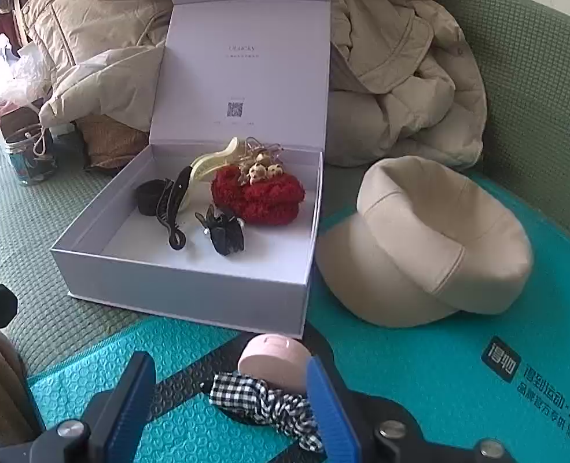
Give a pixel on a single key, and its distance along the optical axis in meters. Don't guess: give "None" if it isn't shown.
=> None
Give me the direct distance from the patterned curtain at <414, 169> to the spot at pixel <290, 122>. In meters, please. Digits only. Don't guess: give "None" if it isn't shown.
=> None
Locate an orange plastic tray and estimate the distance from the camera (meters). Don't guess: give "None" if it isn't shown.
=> None
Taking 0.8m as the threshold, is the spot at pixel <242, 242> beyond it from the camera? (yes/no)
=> no
